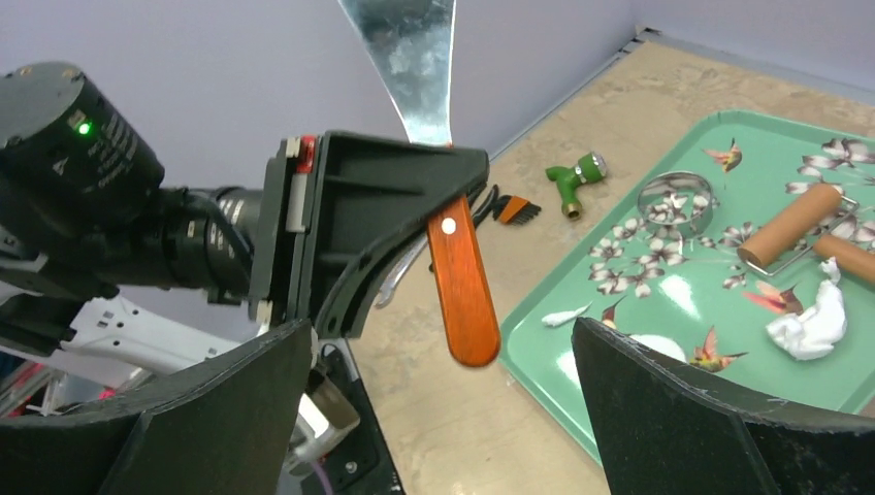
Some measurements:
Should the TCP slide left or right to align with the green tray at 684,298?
right
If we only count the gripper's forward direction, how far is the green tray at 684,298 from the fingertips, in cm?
~21.5 cm
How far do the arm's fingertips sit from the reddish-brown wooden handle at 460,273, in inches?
~2.9 in
